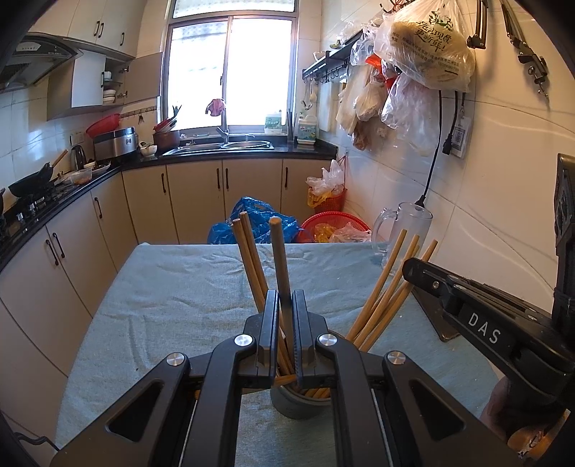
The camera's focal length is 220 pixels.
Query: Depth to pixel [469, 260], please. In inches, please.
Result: 16.7 inches or so.
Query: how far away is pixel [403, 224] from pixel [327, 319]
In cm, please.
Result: It's about 24.1 centimeters.
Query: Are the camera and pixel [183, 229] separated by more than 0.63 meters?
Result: Yes
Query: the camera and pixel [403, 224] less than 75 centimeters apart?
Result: Yes
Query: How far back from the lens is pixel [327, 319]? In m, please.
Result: 0.343 meters.
